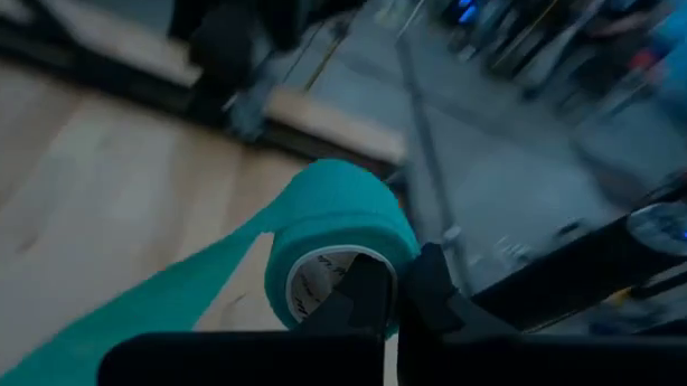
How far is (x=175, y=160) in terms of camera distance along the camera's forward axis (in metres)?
0.502

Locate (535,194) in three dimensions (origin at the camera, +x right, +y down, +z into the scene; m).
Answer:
(1.500, 0.010, 2.797)

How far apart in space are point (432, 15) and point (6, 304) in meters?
4.677

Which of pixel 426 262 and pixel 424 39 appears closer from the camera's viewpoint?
pixel 426 262

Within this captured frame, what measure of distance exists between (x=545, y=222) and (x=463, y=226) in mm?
899

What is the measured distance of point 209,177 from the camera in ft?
1.680

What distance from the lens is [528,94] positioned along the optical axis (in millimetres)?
4135

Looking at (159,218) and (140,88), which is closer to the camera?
(159,218)

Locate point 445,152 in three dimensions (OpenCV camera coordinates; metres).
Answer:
(0.722, -0.283, 2.546)

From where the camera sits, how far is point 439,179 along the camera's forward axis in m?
2.304

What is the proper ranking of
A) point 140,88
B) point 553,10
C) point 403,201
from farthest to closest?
point 553,10
point 403,201
point 140,88

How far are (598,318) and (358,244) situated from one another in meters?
2.476

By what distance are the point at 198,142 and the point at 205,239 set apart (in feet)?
0.552

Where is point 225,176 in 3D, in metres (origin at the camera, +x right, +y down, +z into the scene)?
(-0.172, -0.024, 0.527)

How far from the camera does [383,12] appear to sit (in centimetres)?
352.1

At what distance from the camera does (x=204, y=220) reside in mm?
466

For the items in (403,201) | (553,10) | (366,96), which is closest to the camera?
(403,201)

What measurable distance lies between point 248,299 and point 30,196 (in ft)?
0.849

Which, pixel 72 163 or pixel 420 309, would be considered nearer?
pixel 420 309

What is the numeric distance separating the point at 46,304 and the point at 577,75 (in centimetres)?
466.7

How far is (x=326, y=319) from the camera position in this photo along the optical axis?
0.201 ft

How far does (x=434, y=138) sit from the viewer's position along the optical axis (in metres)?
2.586

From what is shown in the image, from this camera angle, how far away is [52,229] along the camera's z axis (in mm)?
376
